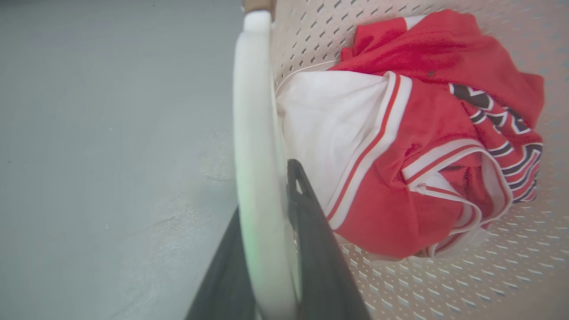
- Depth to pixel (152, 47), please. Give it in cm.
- about 36.7 cm
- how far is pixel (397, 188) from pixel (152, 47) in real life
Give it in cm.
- about 42.6 cm
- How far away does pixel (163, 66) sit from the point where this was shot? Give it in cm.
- about 36.9 cm
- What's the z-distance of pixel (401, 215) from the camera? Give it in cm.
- about 18.1 cm
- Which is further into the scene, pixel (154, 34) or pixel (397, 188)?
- pixel (154, 34)
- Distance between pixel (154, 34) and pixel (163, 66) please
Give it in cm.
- about 5.7 cm
